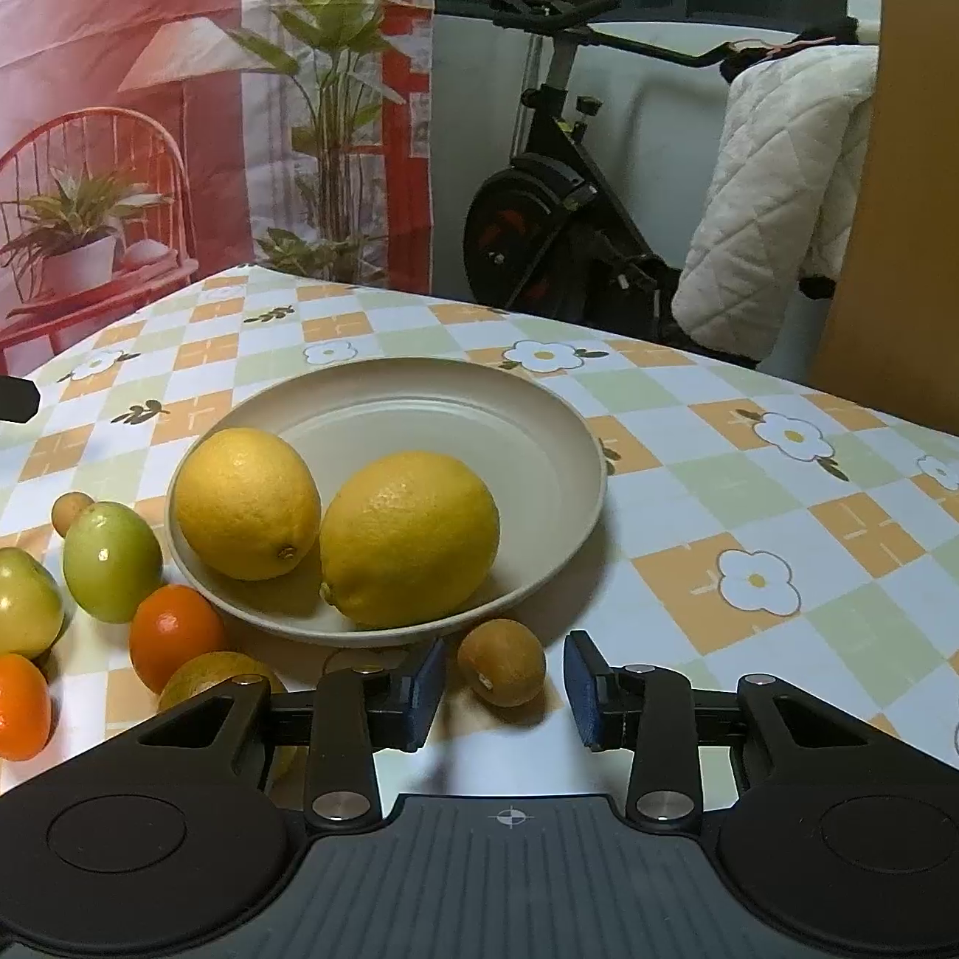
Measured across, the small brownish-yellow round fruit at (502, 661) comes to 2.6 cm.
Of the pair the orange at (175, 627) and the beige plate, the one farther out is the beige plate.
From the camera's viewpoint, the farther of the white quilt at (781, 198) and the small brownish-yellow round fruit at (502, 661) is the white quilt.
